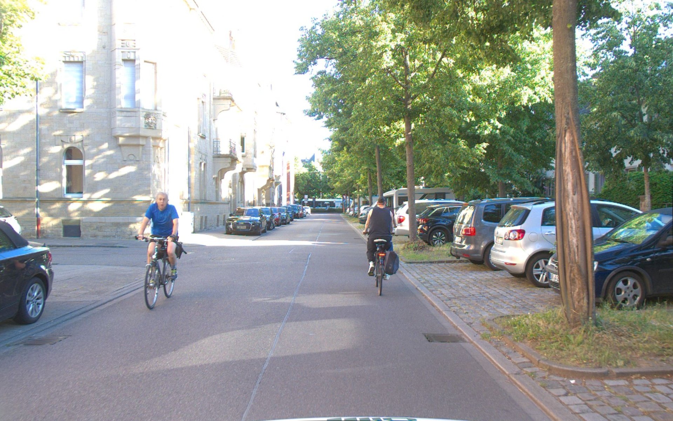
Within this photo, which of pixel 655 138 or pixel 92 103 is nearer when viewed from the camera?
pixel 655 138

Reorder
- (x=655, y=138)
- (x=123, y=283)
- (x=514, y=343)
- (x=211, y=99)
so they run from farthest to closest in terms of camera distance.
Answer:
(x=211, y=99), (x=655, y=138), (x=123, y=283), (x=514, y=343)

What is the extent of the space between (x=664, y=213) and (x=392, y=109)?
10.6m

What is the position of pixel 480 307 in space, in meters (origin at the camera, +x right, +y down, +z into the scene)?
(2.14, 1.47, 8.76)

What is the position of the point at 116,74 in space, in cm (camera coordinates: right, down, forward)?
(-960, -537, 2409)

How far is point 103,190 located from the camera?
24456mm

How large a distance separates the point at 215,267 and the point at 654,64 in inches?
531

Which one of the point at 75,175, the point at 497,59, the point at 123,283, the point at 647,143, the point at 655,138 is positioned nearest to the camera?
the point at 497,59

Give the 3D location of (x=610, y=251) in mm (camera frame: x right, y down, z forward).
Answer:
(4013, 631, 8448)

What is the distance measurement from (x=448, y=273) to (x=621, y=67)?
24.5 feet

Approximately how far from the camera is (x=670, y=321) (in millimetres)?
6437

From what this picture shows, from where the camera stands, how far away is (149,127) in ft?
80.0

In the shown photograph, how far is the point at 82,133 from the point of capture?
24.4 metres

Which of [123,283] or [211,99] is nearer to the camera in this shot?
[123,283]

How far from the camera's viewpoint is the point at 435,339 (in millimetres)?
6851

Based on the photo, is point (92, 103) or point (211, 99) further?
point (211, 99)

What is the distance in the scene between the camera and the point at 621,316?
21.5 ft

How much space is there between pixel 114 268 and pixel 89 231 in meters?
11.5

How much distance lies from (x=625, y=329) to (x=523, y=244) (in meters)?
4.79

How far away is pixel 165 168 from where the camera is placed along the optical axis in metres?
26.6

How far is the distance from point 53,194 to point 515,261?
20.7m

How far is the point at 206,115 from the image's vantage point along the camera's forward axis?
34.4 metres

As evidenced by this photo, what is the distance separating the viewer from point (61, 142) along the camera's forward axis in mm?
24389
